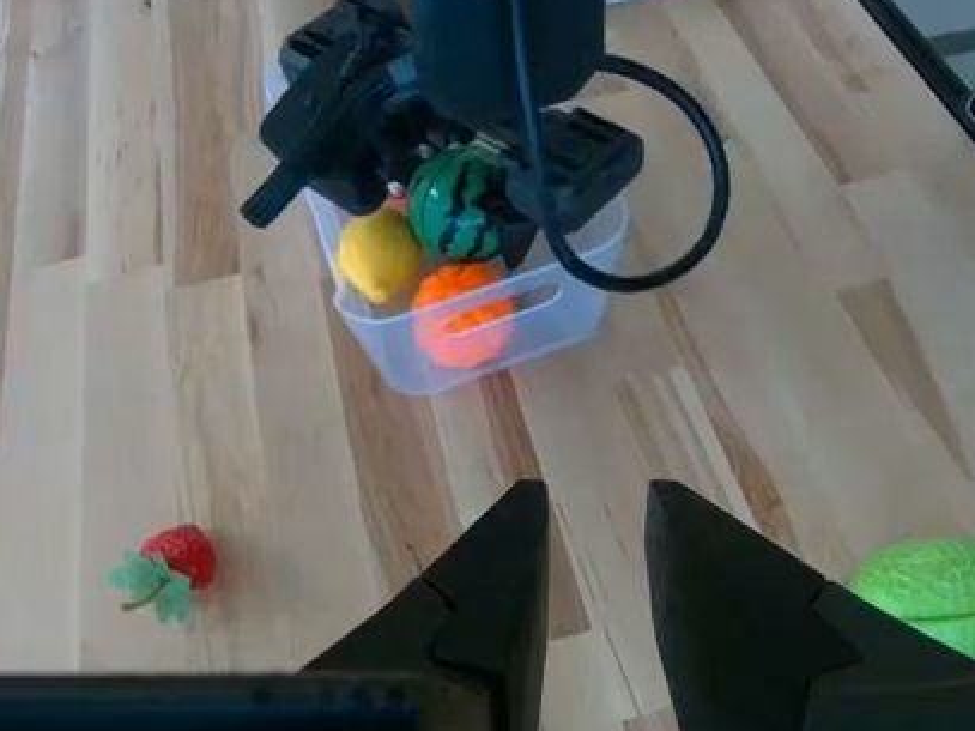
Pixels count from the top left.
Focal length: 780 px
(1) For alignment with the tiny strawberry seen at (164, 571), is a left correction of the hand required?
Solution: yes
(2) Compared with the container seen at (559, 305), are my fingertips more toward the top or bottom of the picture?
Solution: bottom
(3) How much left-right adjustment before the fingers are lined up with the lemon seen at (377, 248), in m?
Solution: 0.085 left
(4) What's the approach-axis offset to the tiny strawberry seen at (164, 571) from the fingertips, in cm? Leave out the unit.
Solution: 18.8
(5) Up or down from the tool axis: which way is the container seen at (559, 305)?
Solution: down
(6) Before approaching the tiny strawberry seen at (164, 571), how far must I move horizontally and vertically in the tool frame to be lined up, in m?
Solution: 0.173 left, then 0.132 down
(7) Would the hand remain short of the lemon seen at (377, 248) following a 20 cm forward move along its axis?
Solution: yes
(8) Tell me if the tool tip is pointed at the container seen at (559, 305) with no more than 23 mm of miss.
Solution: no
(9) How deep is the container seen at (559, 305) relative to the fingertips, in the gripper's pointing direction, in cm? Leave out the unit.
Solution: 26.5
